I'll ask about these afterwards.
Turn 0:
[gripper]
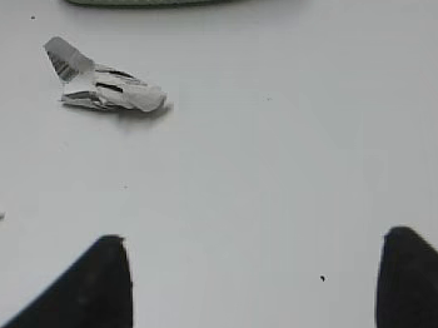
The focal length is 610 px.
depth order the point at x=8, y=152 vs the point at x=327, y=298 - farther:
The point at x=8, y=152
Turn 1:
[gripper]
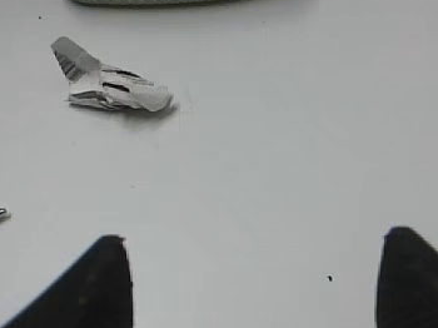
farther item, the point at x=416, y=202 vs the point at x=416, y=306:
The point at x=416, y=202
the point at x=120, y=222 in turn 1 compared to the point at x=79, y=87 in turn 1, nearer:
The point at x=120, y=222 in turn 1
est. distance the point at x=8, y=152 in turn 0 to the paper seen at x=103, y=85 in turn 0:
7.9 cm
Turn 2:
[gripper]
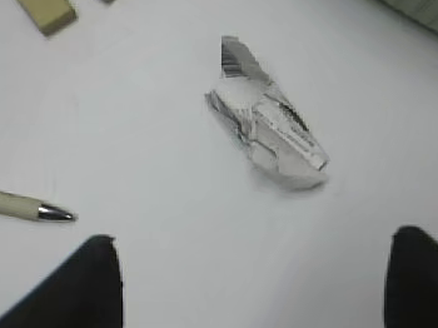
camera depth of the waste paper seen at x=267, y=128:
33.6 cm
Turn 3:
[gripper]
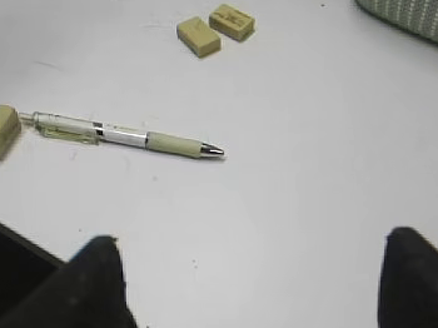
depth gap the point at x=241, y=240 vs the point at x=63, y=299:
29.2 cm
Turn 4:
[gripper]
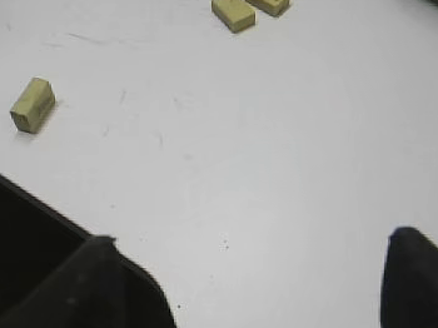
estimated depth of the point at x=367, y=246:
36.7 cm
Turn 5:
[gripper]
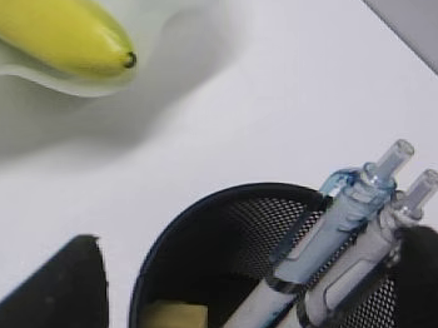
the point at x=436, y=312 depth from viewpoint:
9.9 cm
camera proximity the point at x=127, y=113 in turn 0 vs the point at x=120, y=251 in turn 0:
The point at x=120, y=251 in turn 0
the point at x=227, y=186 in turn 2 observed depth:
33.3 cm
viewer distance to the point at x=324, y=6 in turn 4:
48.8 cm
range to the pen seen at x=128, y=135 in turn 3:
43.3 cm
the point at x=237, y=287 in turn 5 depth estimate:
25.0 cm
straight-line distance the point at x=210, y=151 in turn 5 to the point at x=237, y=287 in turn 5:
6.4 cm
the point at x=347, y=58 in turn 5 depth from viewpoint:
31.5 cm
